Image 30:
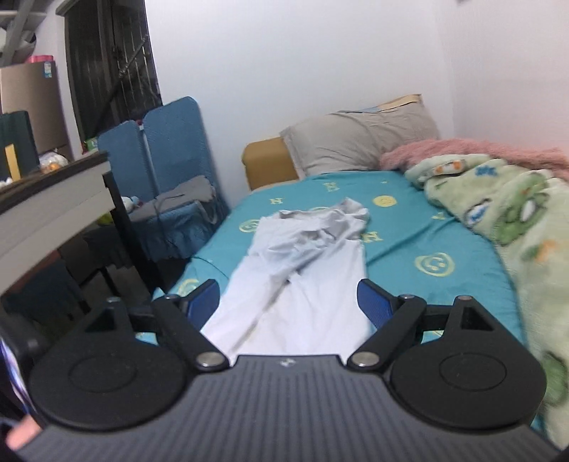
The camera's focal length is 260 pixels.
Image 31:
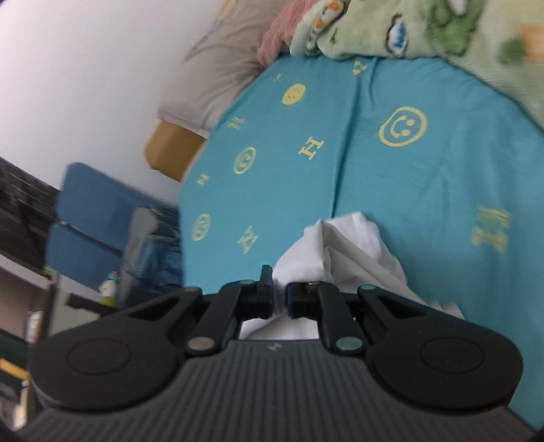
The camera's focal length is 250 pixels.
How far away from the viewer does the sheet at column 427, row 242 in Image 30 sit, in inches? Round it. It's 21 inches away.
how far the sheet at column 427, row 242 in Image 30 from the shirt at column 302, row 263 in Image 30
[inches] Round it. roughly 11 inches
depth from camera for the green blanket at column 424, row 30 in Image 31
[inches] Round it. I'd estimate 10 inches.
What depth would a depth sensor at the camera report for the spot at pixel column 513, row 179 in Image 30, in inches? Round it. Roughly 17 inches.
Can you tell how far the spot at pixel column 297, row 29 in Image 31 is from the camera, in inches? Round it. 19 inches, roughly.
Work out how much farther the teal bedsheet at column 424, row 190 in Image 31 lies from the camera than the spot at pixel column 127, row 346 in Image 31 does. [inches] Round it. Just about 8 inches.
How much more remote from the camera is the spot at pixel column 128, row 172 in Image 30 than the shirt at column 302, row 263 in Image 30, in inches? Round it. The gap is 33 inches.
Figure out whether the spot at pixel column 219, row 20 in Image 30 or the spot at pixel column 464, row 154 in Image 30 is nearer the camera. The closer one is the spot at pixel column 464, row 154 in Image 30.
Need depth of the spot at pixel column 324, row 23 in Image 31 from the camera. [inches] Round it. Its depth is about 17 inches.
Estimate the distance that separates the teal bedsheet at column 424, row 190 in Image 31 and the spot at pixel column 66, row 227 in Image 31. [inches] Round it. It's about 61 inches.
